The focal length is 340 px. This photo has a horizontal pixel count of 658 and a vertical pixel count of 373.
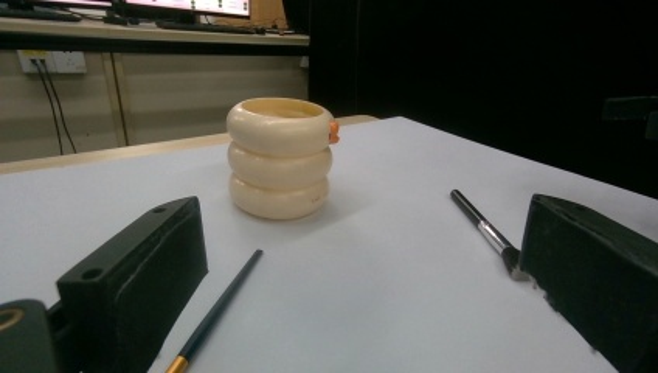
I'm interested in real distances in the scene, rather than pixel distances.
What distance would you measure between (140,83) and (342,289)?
1.448 m

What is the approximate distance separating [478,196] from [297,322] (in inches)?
11.63

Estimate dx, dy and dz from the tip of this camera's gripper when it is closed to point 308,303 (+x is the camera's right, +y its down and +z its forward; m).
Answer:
(-0.024, 0.074, 0.121)

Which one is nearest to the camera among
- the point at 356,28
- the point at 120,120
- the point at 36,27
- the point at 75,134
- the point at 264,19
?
the point at 36,27

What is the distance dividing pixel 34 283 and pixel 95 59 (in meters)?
1.306

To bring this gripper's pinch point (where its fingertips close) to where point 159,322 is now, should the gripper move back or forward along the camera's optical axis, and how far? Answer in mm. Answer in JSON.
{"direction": "back", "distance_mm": 43}

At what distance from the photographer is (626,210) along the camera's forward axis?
41.9 cm

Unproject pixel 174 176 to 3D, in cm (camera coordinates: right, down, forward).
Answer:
(-17.6, -1.2, 38.3)

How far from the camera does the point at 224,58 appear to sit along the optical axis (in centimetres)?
157.6

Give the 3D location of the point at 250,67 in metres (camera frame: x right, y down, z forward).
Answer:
(-0.396, -0.599, 1.691)

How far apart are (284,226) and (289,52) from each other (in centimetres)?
117.9

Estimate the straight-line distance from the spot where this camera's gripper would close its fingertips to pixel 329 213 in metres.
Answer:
0.234

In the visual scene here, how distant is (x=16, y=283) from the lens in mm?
225

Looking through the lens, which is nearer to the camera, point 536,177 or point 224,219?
point 224,219

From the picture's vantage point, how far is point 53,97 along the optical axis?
3.834ft

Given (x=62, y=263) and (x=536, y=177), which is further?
(x=536, y=177)

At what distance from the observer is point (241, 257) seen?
27.2 cm

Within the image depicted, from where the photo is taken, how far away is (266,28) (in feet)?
6.544

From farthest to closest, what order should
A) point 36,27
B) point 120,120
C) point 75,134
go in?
point 120,120 → point 75,134 → point 36,27

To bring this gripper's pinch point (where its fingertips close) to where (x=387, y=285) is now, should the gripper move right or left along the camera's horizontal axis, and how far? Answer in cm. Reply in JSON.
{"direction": "right", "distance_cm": 3.5}

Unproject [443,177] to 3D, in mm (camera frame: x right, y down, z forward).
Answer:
(155, -12, 458)

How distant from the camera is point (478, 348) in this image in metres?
0.214

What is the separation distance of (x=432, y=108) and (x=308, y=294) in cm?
116.0

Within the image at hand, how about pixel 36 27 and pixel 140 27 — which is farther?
pixel 140 27

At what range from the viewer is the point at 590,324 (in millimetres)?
72

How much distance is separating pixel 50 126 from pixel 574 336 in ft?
5.071

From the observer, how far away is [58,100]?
1186 millimetres
